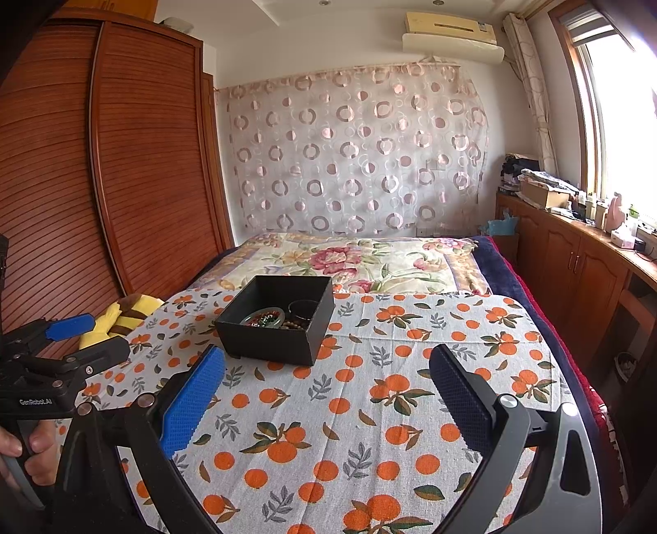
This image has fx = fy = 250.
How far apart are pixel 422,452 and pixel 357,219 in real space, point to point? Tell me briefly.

Close to 2.095 meters.

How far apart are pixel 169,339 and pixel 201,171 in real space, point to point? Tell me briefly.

Close to 1.163 meters.

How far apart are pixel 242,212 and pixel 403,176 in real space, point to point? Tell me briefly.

Close to 1.523 meters.

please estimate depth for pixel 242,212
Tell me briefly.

The depth is 2.303 meters.

